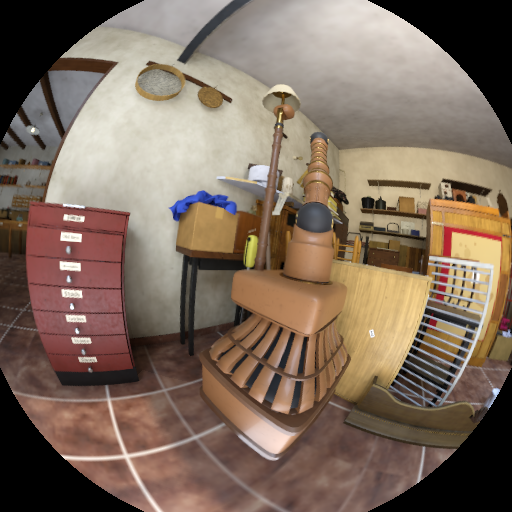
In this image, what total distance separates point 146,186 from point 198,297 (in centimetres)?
88.1

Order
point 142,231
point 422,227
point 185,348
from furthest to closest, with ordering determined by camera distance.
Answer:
1. point 422,227
2. point 185,348
3. point 142,231

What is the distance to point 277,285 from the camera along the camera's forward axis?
0.498 m

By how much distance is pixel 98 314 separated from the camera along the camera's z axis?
0.448 metres

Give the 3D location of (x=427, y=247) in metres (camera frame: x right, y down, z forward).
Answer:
(1.936, -0.096, 1.187)

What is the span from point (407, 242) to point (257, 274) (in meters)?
3.208

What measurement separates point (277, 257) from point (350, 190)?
8.986 feet

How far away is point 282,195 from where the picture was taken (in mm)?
1321

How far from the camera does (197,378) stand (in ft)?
2.507

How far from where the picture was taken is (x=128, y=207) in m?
0.772

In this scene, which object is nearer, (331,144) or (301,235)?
(301,235)

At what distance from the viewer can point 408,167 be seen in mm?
2037

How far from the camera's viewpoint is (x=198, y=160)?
103.8cm

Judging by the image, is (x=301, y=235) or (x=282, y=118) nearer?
(x=301, y=235)

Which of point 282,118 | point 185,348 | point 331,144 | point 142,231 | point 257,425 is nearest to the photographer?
point 257,425

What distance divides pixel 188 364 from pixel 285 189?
156.4 centimetres

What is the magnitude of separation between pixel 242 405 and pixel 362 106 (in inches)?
126.20

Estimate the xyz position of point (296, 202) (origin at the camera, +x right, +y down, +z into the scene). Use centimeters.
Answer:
(38.5, -50.9, 151.4)

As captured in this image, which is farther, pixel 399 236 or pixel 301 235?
pixel 399 236

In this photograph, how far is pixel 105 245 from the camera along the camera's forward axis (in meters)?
0.464

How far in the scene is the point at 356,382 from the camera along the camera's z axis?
0.627 m

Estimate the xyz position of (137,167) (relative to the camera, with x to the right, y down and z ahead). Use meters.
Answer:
(-0.728, -0.544, 0.751)

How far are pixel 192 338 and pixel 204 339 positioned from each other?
29.1 centimetres
